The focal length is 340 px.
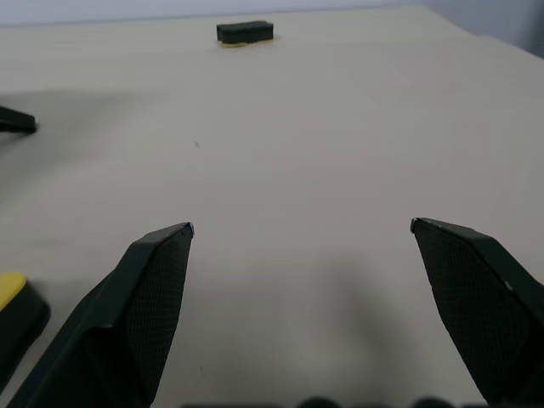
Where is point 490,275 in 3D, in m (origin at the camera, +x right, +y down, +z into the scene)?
(0.045, 0.015, 0.068)

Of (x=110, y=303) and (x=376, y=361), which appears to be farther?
(x=376, y=361)

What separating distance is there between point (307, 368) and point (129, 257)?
0.248ft

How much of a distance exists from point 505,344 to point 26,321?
15.2 centimetres

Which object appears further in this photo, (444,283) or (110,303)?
(444,283)

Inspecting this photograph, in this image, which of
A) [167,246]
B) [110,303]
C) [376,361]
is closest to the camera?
[110,303]

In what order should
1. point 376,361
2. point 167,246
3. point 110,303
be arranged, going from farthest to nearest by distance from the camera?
point 376,361 > point 167,246 > point 110,303

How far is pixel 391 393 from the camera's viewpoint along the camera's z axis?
0.106 metres

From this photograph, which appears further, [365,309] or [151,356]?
[365,309]

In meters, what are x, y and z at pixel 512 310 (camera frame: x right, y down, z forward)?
(0.046, 0.020, 0.062)

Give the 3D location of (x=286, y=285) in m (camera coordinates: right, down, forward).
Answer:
(0.007, 0.033, 0.135)

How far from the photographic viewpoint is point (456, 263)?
0.080m

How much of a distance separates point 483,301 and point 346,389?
0.060 meters

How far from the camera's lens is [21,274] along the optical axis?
134 mm

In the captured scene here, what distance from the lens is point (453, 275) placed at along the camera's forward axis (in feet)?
0.265

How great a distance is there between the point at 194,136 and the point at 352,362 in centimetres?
18.1

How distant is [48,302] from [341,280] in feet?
0.400

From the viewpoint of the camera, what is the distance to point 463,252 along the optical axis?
0.250 feet

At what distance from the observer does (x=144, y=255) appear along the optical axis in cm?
7.3

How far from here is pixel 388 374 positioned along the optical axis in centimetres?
11.0

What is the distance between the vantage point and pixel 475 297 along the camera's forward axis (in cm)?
7.2

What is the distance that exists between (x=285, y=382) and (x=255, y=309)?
0.091 ft

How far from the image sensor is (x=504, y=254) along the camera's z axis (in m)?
0.071
